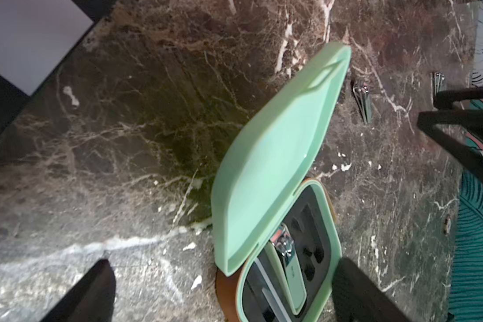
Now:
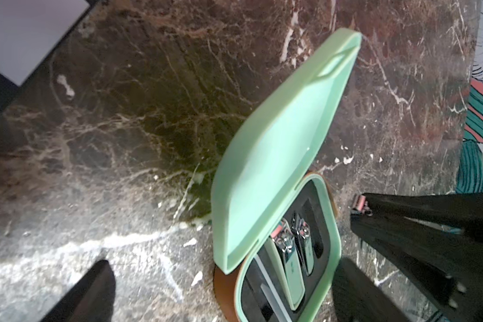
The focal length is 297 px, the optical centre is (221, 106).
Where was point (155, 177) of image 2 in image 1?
[155, 183]
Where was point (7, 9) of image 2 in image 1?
[20, 27]
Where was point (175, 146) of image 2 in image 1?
[174, 153]
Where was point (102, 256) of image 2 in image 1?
[104, 257]
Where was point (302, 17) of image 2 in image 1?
[296, 29]
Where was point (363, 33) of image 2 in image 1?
[357, 43]
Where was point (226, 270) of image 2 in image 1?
[227, 273]
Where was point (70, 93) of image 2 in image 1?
[75, 103]
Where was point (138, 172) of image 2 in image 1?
[139, 178]
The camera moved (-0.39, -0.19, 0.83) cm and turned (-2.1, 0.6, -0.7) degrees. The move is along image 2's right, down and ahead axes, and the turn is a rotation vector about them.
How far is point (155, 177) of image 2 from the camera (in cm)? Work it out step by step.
In image 1: (155, 183)
Lens distortion: small, but non-square pixels can throw off triangulation
Estimated depth: about 14.9 cm
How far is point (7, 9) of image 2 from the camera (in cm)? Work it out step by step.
In image 1: (20, 27)
Lens distortion: small, but non-square pixels can throw off triangulation
Estimated depth: about 8.2 cm
